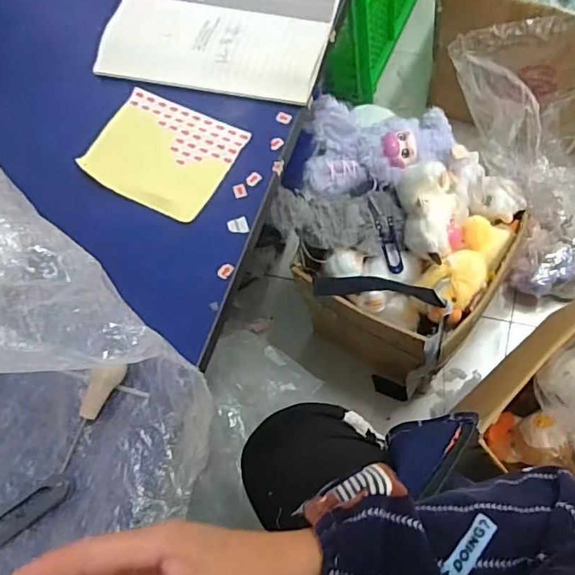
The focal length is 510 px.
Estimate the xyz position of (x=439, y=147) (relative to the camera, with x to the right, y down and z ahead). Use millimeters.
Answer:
(225, -197, 740)

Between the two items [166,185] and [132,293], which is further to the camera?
[166,185]

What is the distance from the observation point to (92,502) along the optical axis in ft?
1.134

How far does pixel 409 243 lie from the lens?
71.2 centimetres

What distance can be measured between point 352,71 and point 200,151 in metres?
0.732

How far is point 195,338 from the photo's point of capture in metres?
0.390

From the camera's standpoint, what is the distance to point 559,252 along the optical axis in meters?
0.833

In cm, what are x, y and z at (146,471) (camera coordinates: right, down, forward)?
(-9.3, 12.7, 35.1)

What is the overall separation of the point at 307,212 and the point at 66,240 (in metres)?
0.371

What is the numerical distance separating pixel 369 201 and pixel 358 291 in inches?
5.13

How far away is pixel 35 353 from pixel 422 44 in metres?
1.100

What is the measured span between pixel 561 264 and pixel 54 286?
30.90 inches

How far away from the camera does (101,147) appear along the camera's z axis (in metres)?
0.486

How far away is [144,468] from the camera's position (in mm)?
352

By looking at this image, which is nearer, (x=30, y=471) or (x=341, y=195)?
(x=30, y=471)

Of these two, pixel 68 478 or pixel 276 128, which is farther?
pixel 276 128

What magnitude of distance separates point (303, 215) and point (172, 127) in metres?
0.260

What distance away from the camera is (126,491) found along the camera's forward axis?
0.345 meters

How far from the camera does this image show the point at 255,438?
1.638ft

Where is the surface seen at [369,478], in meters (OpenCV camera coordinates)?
(0.050, 0.115, 0.286)

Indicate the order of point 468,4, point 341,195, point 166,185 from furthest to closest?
point 468,4, point 341,195, point 166,185

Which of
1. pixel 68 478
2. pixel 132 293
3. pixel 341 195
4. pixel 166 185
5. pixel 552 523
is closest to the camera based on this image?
pixel 552 523

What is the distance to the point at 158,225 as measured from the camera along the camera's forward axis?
1.413ft
